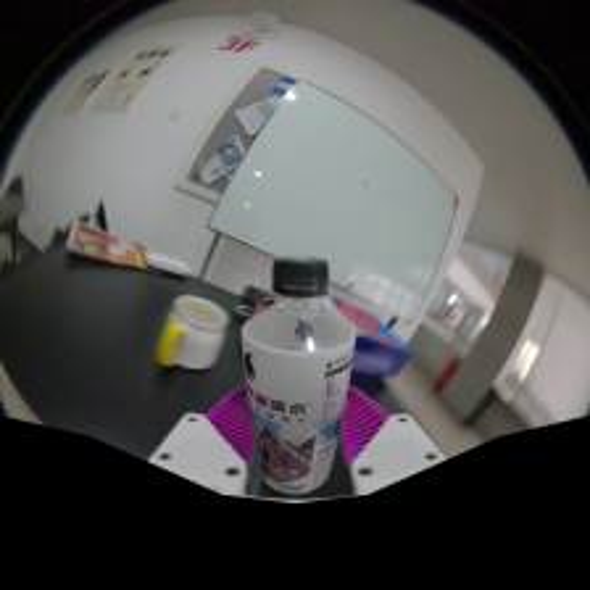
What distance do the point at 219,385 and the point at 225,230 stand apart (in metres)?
0.713

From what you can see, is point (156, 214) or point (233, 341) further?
point (156, 214)

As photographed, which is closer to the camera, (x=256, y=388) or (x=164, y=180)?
(x=256, y=388)

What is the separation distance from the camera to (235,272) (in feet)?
4.438

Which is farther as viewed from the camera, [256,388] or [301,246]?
[301,246]

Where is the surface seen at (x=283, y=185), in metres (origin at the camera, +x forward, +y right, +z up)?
(0.891, -0.052, 0.455)

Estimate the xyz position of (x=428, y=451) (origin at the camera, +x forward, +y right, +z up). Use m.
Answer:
(0.063, 0.053, -0.063)

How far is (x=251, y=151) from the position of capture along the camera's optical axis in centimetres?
81.8

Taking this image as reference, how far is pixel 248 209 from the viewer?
88.4 cm

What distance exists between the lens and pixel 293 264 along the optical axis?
0.099 m

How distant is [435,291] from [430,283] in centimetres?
69.5

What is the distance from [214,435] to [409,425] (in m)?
0.090

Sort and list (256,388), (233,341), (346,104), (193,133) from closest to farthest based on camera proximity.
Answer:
(256,388)
(233,341)
(346,104)
(193,133)

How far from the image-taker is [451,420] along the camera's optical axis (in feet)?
7.345

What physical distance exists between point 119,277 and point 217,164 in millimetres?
1014

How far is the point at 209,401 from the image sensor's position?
0.278 meters

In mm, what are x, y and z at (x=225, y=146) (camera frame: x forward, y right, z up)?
(1090, -409, 861)

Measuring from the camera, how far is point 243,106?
3.311 ft

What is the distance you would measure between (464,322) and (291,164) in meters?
4.266

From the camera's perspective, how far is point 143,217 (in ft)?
3.777

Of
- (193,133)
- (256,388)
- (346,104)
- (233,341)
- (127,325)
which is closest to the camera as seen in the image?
(256,388)

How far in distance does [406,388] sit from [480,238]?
2.950m

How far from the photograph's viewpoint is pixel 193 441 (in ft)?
0.247
